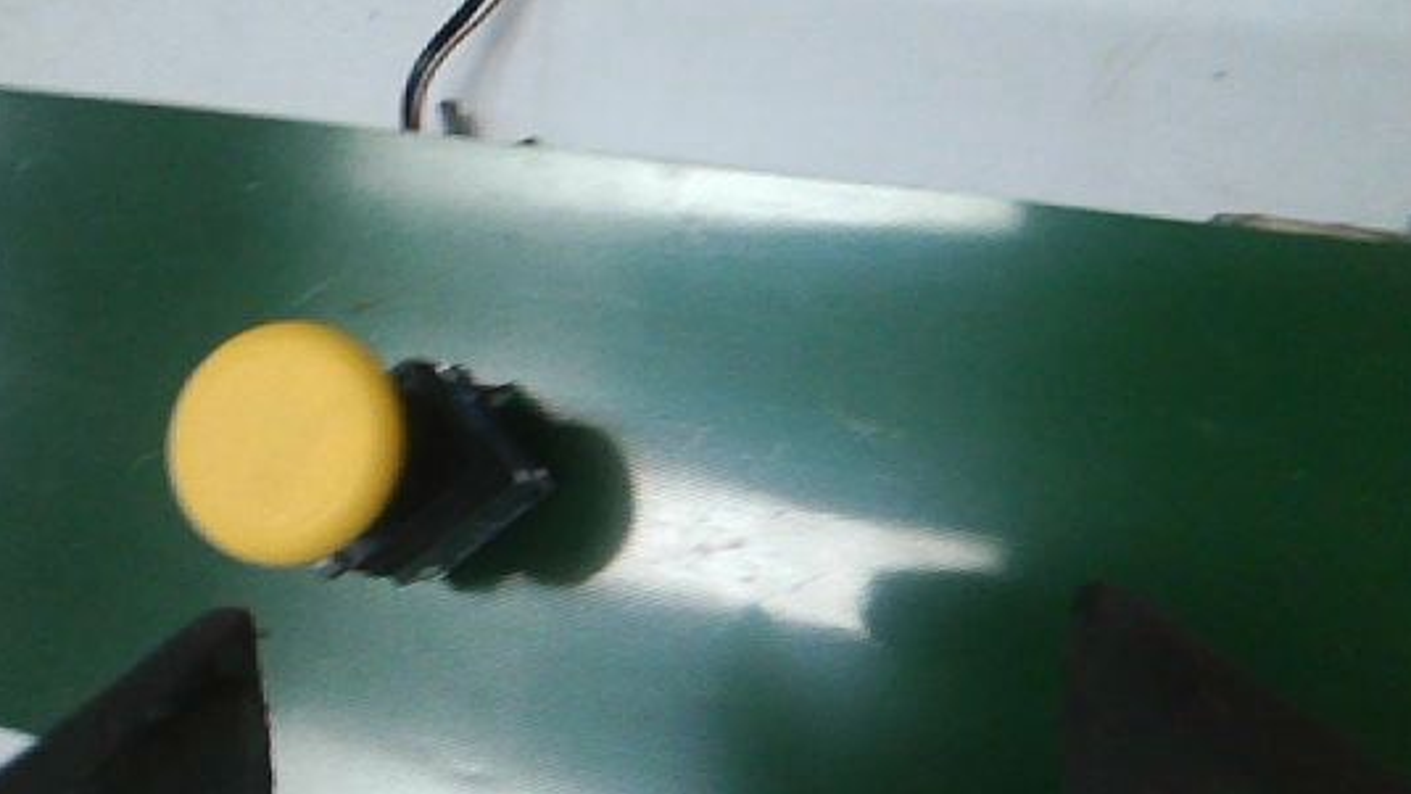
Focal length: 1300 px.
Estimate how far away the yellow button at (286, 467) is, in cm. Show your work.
Real size ~ 3.3 cm
Endpoints: (286, 323), (286, 563)
Apparent size = 563 - 323 = 240 px
Distance = focal length * real size / apparent size = 1300 * 3.3 / 240 = 17.9 cm
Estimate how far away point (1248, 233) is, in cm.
24.2
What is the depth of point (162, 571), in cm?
28.0
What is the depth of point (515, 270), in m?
0.274
